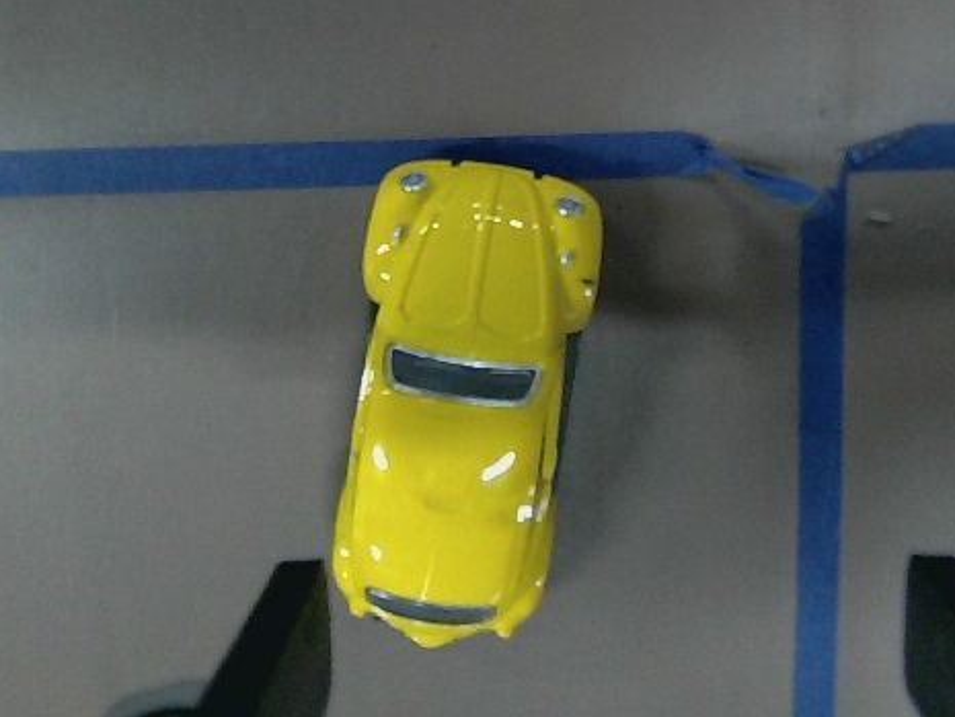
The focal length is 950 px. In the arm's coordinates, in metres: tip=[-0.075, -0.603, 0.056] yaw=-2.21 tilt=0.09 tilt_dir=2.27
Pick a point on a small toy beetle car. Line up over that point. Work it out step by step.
Small toy beetle car: at (467, 420)
Where the gripper would land: (606, 423)
Offset right in the image ≈ -0.029 m
Offset up in the image ≈ 0.016 m
Image right, in the arm's axes = (cos(yaw), sin(yaw)) = (cos(-2.21), sin(-2.21)) = (-0.597, -0.803)
Image up, in the arm's axes = (-sin(yaw), cos(yaw)) = (0.803, -0.597)
Move = offset right × image right + offset up × image up = -0.029 × (-0.597, -0.803) + 0.016 × (0.803, -0.597) = (0.030, 0.014) m
New position = tip + move = (-0.075, -0.603) + (0.030, 0.014) = (-0.045, -0.589) m
Distance to move = √(0.030² + 0.014²) = 0.033 m
Lined up before the move (within 0.02 m)? 0.033 ≥ 0.02, so no
